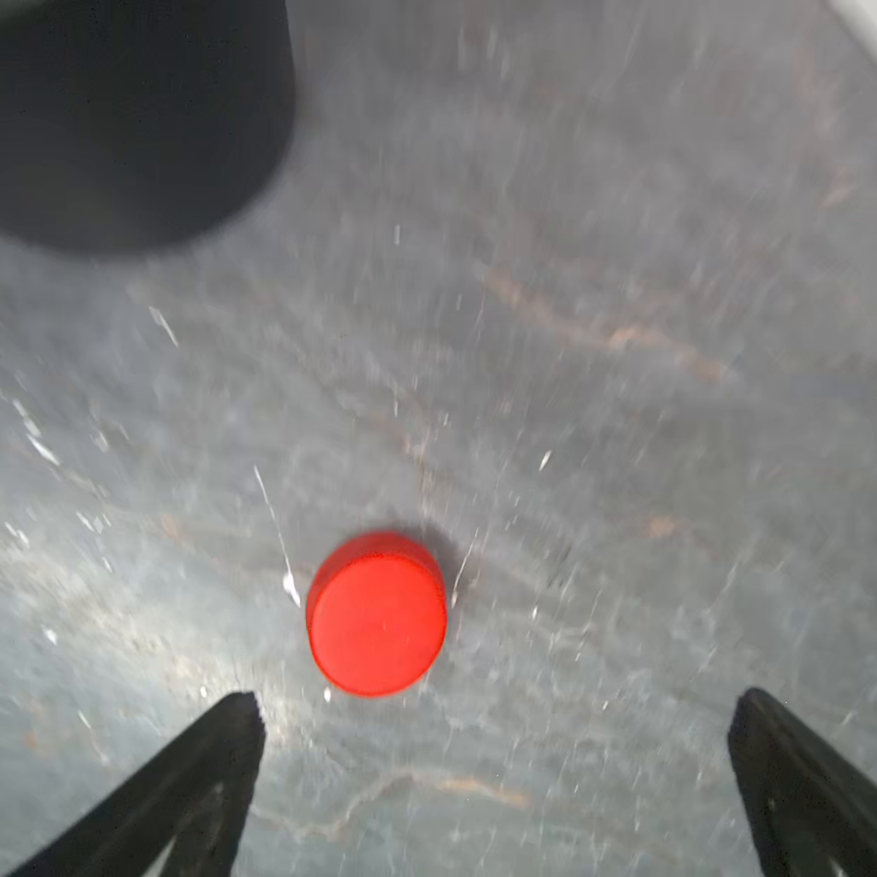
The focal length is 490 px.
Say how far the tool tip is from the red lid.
0.152 m
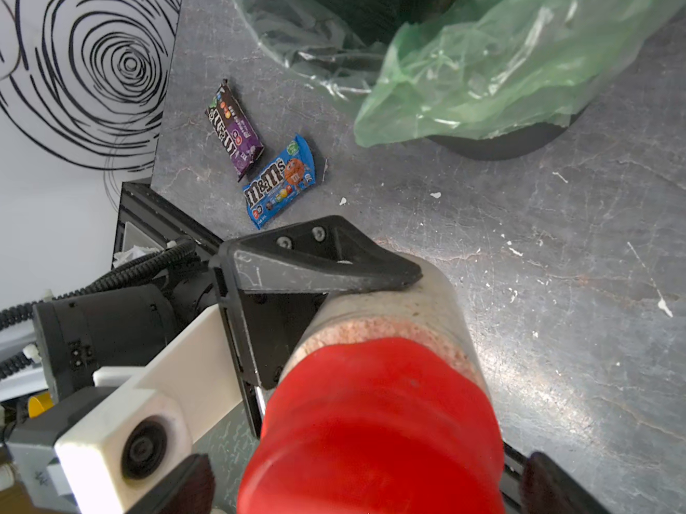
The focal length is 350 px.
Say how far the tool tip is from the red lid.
0.025 m
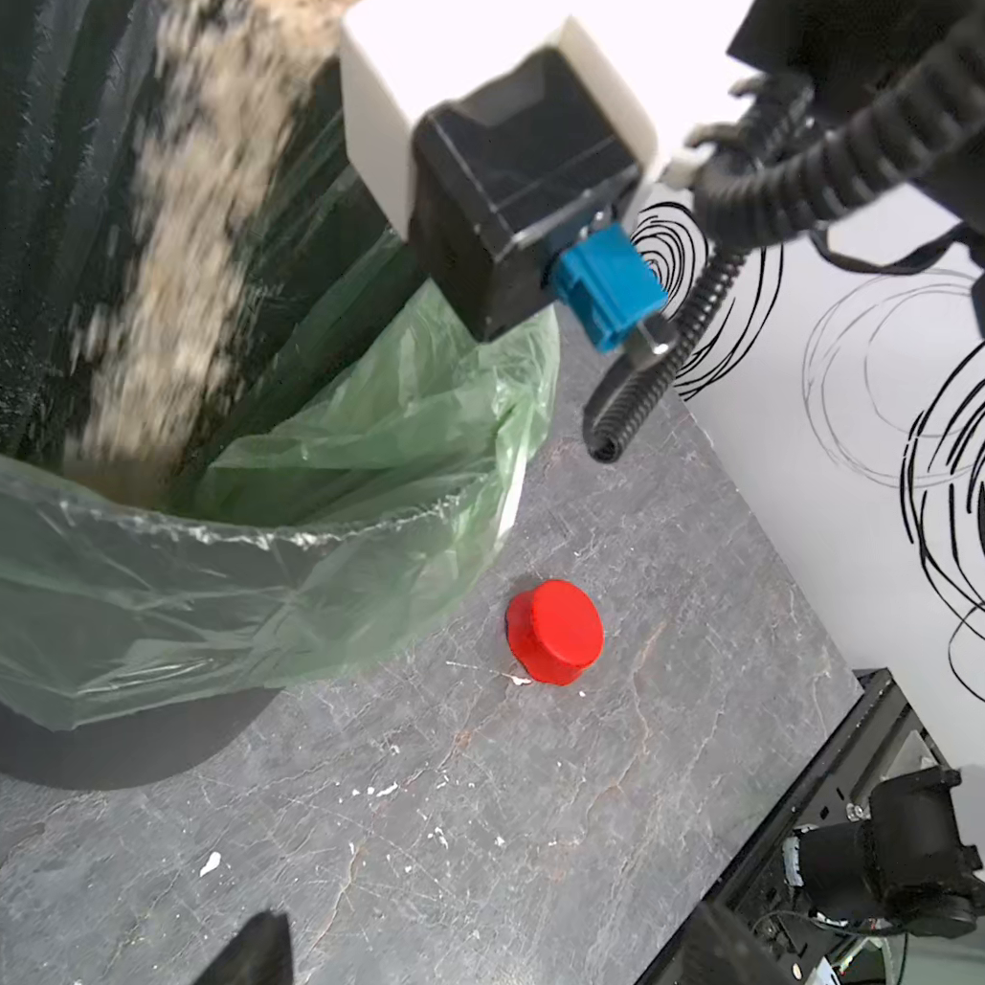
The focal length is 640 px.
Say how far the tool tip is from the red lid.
0.368 m
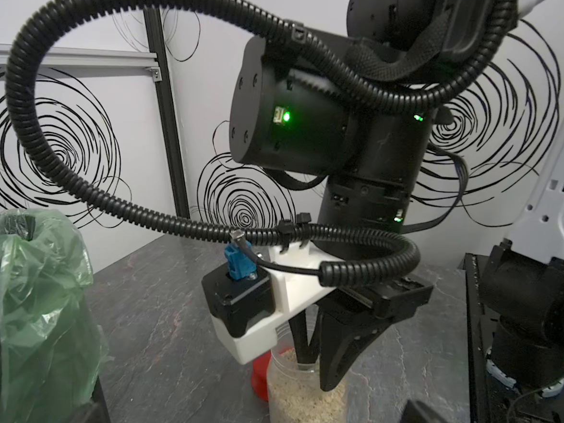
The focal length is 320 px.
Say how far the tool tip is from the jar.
0.207 m
